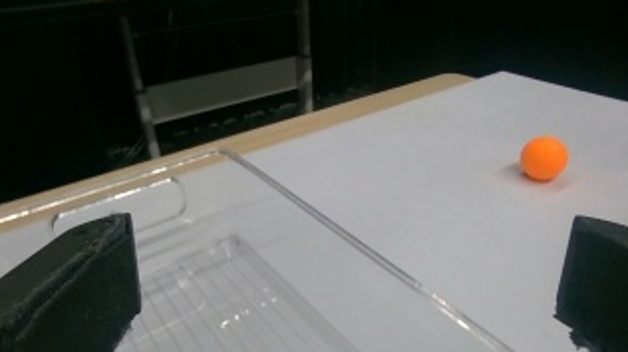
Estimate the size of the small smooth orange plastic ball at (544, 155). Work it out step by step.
Real size ≈ 4.1 cm
Edges: (544, 136), (544, 179)
Size in the image = 179 − 136 = 43 px
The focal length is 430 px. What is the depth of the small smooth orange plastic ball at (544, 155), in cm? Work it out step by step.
Depth = focal length × real size ÷ size in the image = 430 × 4.1 ÷ 43 = 41.0 cm
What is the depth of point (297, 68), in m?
1.959
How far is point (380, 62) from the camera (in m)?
1.616
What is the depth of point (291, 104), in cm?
237.9
